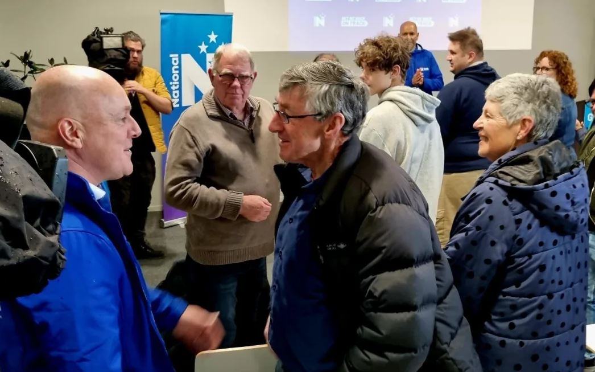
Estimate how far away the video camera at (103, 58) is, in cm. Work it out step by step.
Edges: (112, 28), (112, 77)
True span: about 27.6 cm
Apparent span = 77 - 28 = 49 px
Focal length: about 490 px
Depth = focal length * true span / apparent span = 490 * 27.6 / 49 = 276.0 cm
